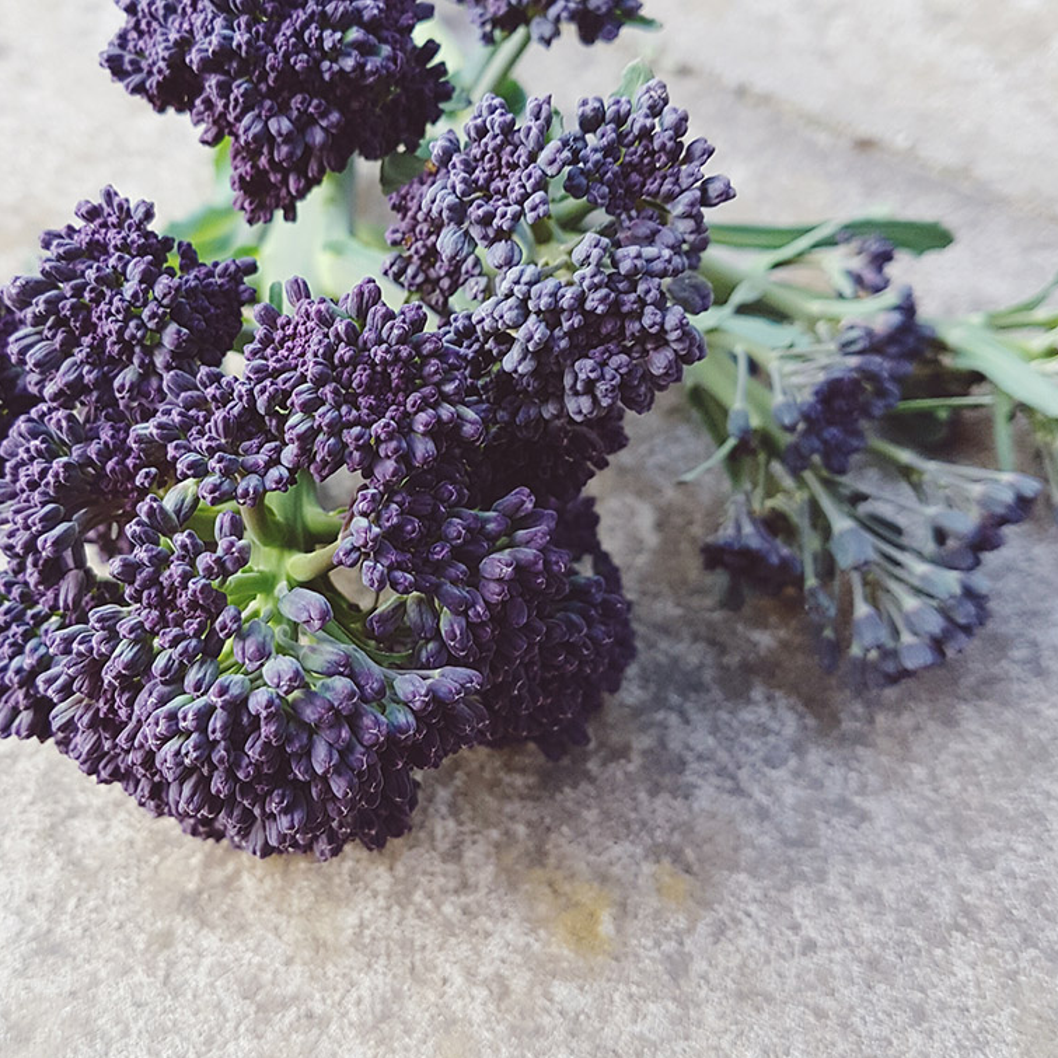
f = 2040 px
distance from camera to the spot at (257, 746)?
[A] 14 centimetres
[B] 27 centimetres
B
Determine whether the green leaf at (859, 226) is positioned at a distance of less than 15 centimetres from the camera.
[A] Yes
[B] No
B
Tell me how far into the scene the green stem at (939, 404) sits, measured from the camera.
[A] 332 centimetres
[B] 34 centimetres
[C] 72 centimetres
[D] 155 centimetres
B
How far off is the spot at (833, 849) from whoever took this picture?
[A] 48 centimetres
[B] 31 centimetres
B
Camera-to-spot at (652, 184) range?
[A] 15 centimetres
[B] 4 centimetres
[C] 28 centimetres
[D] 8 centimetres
C
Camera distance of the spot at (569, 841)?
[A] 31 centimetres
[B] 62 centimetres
A
